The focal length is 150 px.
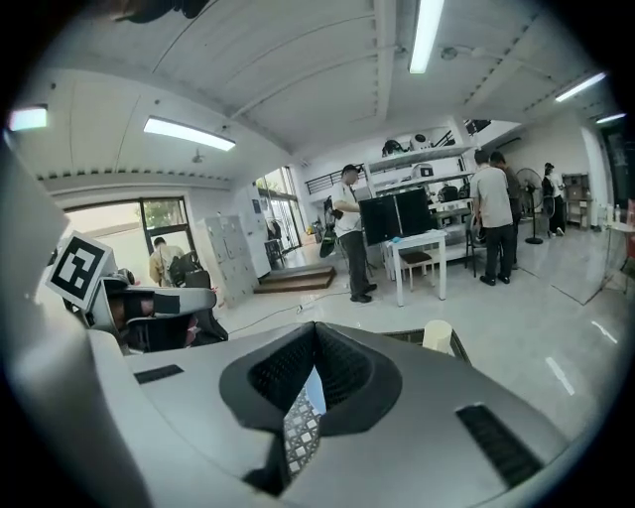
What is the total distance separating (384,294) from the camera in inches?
73.50

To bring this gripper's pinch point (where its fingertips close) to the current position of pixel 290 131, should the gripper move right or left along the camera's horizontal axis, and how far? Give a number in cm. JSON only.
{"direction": "left", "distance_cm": 48.1}

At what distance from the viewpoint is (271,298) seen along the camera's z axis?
2.714 m

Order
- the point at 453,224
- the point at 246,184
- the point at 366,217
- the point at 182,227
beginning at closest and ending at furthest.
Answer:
the point at 366,217 < the point at 453,224 < the point at 182,227 < the point at 246,184

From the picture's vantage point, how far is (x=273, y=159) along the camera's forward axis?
2789 mm

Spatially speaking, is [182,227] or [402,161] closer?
[402,161]

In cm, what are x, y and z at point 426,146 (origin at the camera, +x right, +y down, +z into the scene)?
(169.9, -164.2, 175.6)

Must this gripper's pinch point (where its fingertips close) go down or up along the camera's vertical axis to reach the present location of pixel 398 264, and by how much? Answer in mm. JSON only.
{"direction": "down", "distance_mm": 88}

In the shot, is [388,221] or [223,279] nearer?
[388,221]

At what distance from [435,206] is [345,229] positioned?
143.0cm

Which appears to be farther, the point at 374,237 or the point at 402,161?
the point at 402,161

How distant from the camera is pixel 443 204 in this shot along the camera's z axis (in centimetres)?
174.9

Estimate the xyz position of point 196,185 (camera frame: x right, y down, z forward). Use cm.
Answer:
(-248.1, -134.8, 242.3)

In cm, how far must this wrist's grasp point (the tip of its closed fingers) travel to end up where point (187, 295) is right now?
14.8

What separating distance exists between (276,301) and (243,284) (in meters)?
0.956

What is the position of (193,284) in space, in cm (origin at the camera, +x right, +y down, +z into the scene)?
(-108.8, 29.5, 107.5)

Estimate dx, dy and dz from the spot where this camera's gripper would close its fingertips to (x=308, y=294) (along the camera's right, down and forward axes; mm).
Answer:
(-164, 695, 2401)

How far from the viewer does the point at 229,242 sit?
9.261 feet

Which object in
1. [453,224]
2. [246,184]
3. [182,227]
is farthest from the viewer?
[246,184]

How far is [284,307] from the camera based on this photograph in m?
2.260

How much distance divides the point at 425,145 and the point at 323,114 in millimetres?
1694

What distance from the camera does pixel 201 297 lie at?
15.2 cm

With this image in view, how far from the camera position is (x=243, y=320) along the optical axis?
207.1cm

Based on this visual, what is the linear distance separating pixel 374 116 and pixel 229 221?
3.533 m

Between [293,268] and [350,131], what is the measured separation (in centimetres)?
315.4

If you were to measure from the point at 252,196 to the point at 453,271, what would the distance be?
5.015 metres

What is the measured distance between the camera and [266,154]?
2522mm
